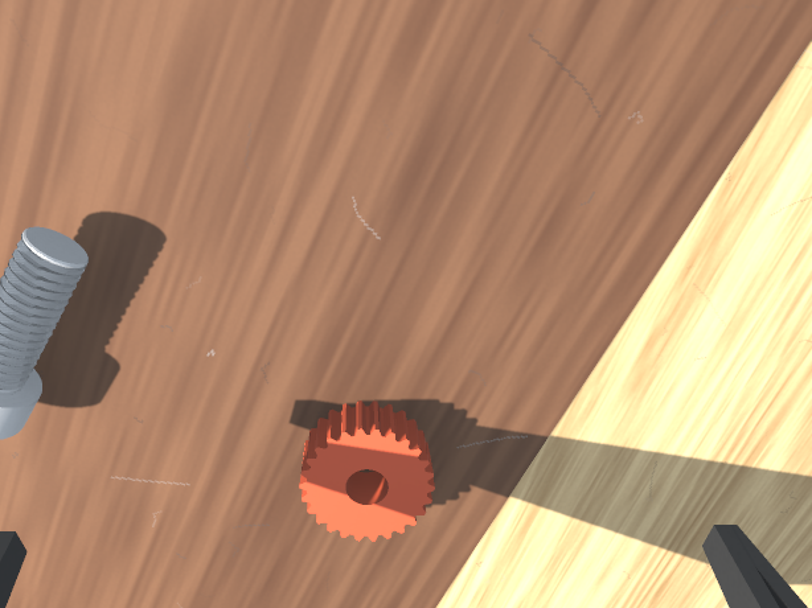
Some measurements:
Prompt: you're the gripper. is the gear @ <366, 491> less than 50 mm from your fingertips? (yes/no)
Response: Yes

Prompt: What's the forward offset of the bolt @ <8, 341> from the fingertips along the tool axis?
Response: 32 mm

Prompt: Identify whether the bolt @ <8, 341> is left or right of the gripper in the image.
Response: Left

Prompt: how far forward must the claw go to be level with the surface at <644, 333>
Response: 43 mm

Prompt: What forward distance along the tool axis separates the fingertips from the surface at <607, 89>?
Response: 55 mm

